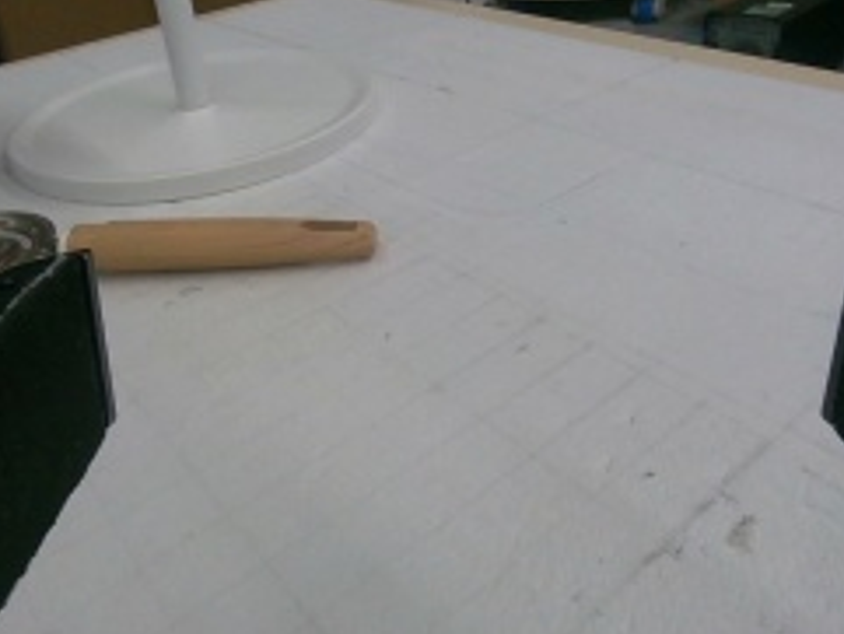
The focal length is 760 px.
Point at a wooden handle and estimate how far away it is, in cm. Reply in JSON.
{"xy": [243, 239], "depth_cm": 28.8}
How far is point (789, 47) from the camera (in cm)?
151.5
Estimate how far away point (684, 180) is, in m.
0.33
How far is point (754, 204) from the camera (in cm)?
30.4
